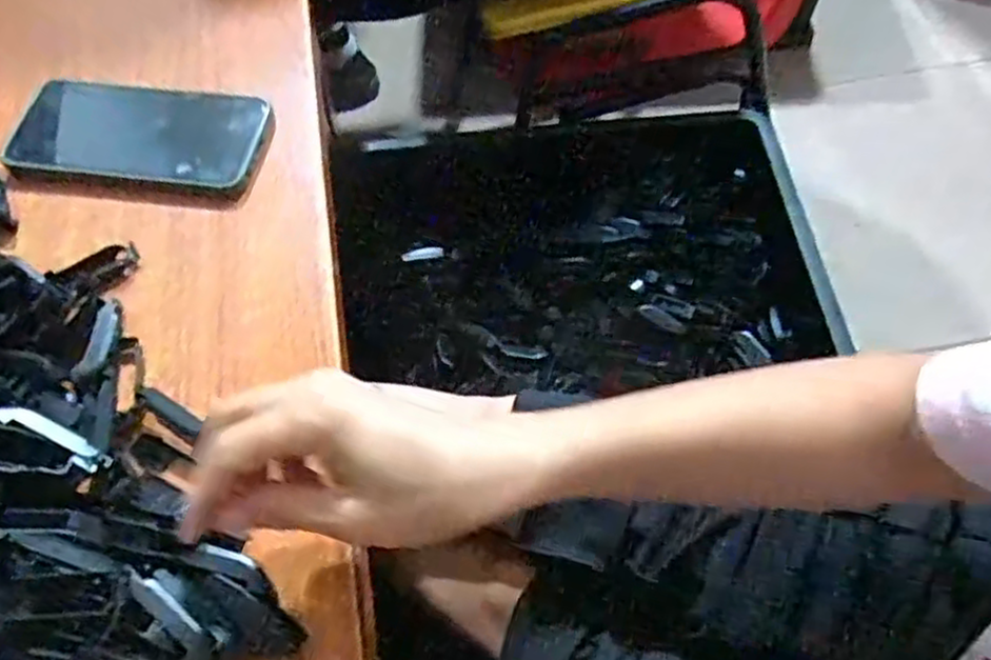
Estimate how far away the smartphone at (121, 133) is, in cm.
49.4
